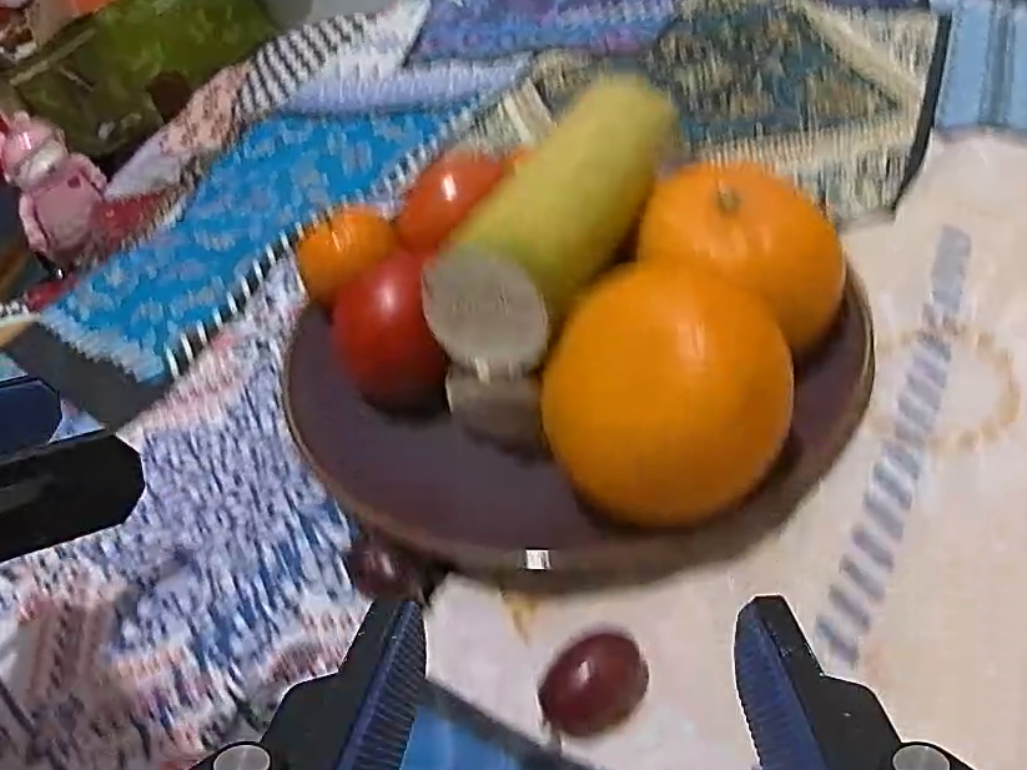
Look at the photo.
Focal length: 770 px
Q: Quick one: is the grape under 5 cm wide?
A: yes
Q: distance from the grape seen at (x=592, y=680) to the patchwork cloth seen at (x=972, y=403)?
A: 13.9 cm
